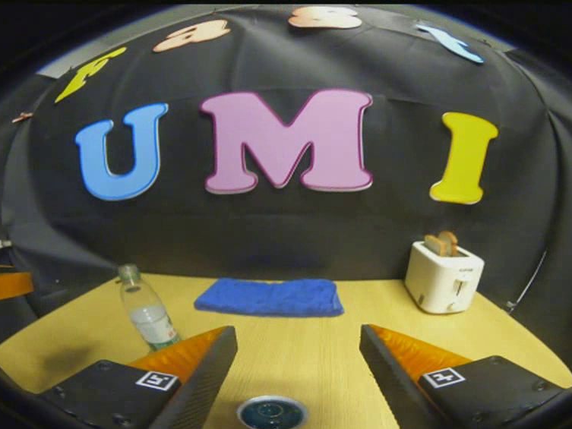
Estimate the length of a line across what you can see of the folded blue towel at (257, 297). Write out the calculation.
Physical span ~ 35.7 cm
Edges: (197, 297), (339, 299)
Span in the image = sqrt((339 - 197)**2 + (299 - 297)**2) = 142 px
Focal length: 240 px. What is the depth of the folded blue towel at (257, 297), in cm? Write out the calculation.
Distance from the camera = focal length * physical span / span in the image = 240 * 35.7 / 142 = 60.3 cm
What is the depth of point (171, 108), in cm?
47.4
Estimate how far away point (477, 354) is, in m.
0.320
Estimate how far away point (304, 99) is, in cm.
47.4
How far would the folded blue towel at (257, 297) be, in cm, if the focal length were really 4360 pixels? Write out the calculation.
Distance from the camera = focal length * physical span / span in the image = 4360 * 35.7 / 142 = 1096.1 cm
